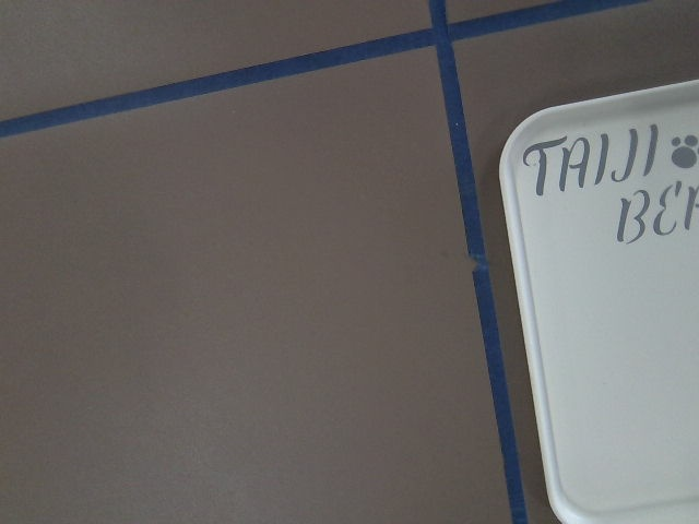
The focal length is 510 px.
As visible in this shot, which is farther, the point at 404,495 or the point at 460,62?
the point at 404,495

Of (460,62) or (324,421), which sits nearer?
(460,62)

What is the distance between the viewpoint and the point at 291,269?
0.32 m

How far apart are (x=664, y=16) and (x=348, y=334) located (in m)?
0.26

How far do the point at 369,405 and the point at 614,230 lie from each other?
0.603 feet

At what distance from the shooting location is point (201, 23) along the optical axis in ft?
1.00

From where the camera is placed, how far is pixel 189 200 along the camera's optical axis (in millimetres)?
318

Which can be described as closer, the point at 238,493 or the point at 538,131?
the point at 538,131

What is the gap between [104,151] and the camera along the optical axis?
12.48 inches

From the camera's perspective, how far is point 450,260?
312 mm

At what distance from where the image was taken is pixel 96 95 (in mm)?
313

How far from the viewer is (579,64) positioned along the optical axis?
294 millimetres

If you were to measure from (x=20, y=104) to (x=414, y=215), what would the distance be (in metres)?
0.26

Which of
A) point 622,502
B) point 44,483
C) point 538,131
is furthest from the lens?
point 44,483

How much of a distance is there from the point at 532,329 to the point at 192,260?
0.21 m

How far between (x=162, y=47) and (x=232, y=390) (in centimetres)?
21.8

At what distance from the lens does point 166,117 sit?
312 mm

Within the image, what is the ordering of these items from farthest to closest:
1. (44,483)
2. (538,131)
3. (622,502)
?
(44,483), (622,502), (538,131)

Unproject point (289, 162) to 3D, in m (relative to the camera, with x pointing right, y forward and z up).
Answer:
(-0.037, 0.311, 0.063)

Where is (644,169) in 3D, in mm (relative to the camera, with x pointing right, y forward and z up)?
(173, 297, 56)

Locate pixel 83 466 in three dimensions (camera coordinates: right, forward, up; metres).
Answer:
(-0.181, 0.344, -0.137)

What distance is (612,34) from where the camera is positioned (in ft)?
0.95

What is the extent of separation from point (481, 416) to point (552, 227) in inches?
4.96
